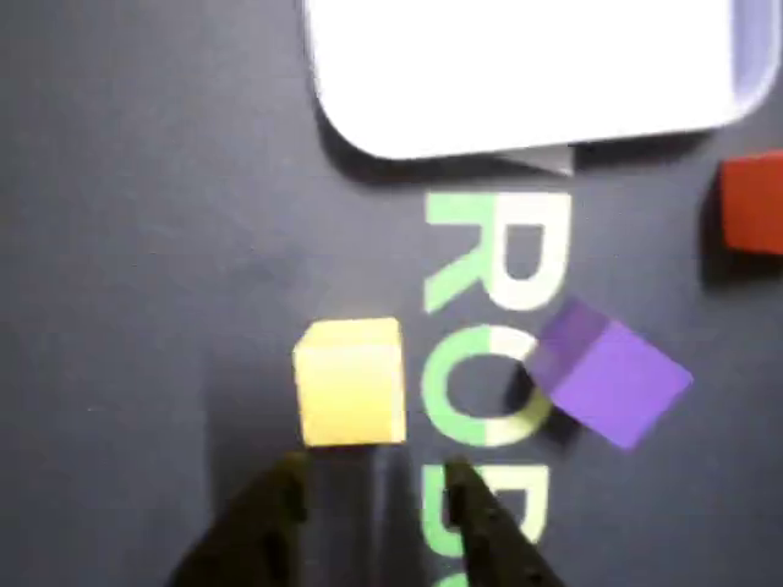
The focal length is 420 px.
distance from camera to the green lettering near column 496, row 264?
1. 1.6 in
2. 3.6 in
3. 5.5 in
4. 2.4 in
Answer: 3
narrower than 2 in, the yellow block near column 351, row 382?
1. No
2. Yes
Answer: 2
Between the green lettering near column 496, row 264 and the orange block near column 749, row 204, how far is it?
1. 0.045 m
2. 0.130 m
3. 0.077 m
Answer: 3
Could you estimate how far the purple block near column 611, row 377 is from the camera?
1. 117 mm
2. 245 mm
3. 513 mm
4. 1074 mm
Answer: 1
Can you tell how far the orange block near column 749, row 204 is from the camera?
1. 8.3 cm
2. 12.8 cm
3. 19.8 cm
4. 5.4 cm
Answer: 2
